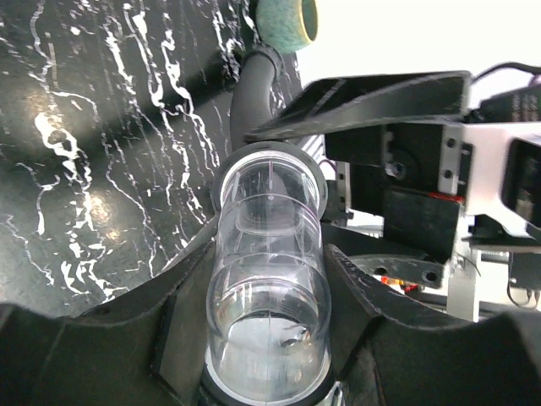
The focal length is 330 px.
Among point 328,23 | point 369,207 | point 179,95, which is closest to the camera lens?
point 369,207

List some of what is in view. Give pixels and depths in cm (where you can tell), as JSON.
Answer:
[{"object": "dark hose", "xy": [249, 94]}, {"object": "grey collar", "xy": [269, 154], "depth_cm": 18.0}, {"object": "green mug", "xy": [287, 20], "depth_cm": 52.2}, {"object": "clear fitting", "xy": [269, 212]}]

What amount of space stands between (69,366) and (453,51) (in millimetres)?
783

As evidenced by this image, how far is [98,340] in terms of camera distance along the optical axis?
0.047 m

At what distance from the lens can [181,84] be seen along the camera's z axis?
0.409 metres

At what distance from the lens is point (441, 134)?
204 mm

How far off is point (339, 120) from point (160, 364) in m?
0.156

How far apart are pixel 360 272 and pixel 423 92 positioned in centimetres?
12.0

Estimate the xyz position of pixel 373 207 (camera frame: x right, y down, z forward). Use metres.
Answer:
(0.080, 0.001, 0.259)

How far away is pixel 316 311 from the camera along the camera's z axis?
0.357 feet

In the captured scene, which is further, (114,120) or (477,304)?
(477,304)

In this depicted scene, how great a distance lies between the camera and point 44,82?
268 mm

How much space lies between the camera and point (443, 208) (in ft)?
0.685

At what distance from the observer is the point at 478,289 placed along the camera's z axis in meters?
1.001

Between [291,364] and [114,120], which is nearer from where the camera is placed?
[291,364]

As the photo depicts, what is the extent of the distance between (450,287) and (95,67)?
117.2cm

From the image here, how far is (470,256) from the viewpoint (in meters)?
1.034

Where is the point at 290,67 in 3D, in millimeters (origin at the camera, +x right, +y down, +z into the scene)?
(39, -294, 695)
